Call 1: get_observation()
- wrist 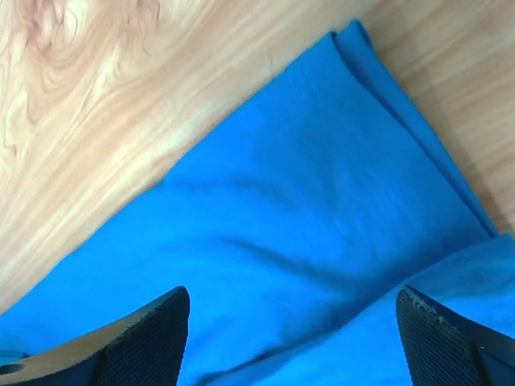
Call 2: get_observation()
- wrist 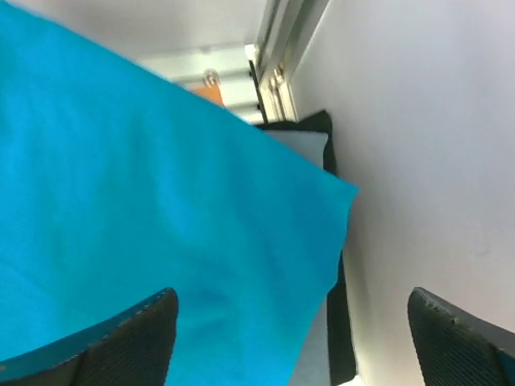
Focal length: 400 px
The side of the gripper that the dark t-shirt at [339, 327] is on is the right.
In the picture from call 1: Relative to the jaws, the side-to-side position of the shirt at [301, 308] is 4 millimetres to the right.
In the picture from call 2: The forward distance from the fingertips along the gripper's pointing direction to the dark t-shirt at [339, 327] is 79 millimetres.
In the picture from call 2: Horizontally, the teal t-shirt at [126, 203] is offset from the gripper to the left.
